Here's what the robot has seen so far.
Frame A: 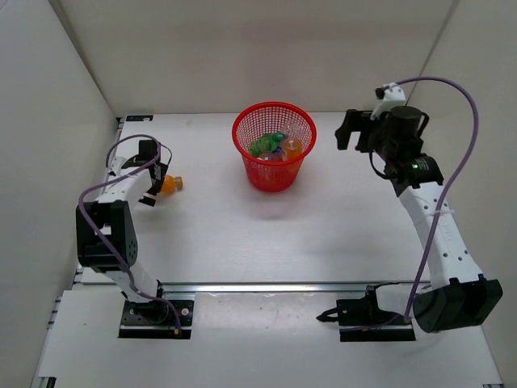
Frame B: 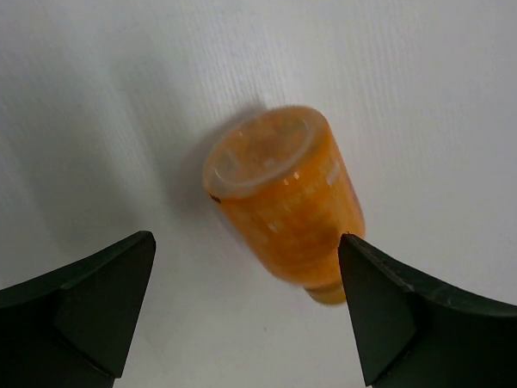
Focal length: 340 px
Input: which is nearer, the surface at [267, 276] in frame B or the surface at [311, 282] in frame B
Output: surface at [311, 282] in frame B
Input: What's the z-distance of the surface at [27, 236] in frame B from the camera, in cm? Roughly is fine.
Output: 18
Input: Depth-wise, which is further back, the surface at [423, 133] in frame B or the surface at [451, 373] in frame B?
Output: surface at [423, 133] in frame B
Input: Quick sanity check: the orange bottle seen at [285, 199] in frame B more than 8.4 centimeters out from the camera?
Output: yes
